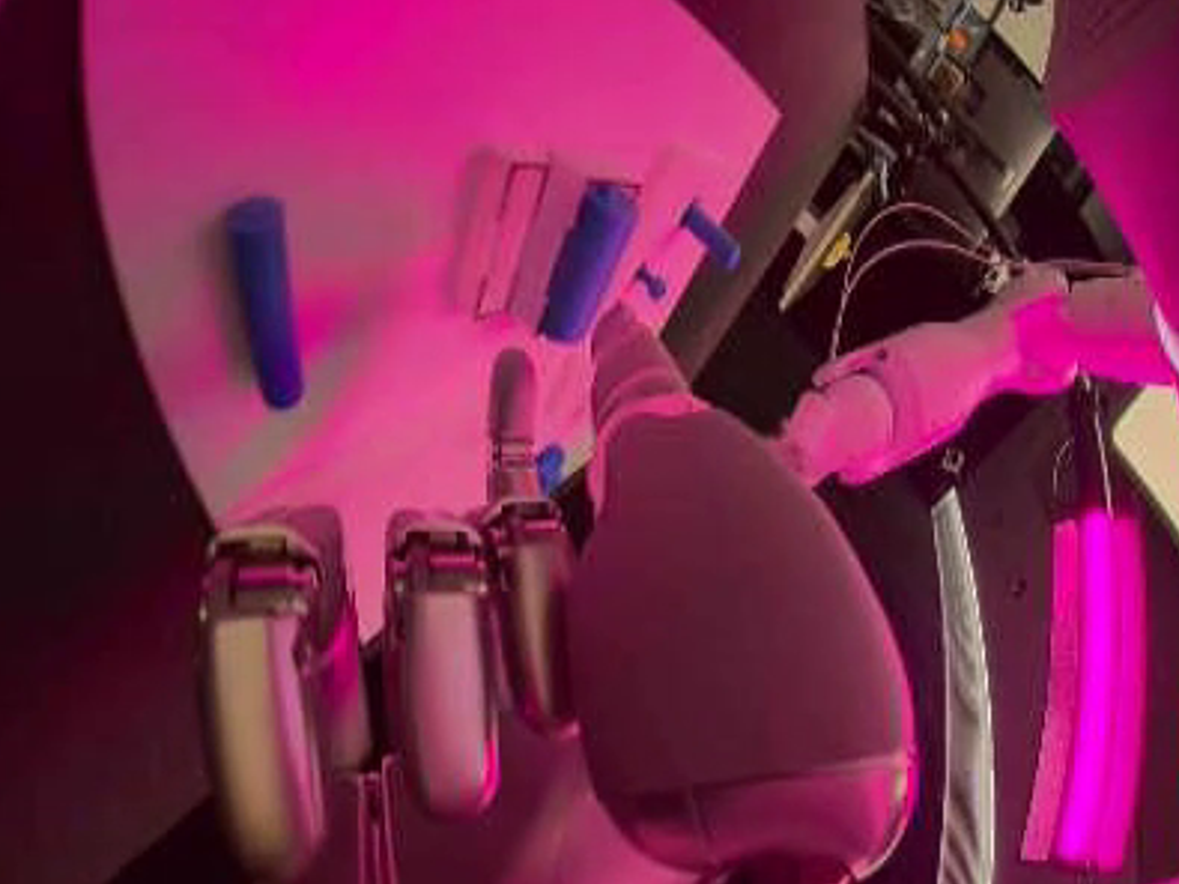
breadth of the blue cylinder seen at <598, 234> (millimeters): 23
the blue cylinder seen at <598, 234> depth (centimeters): 15
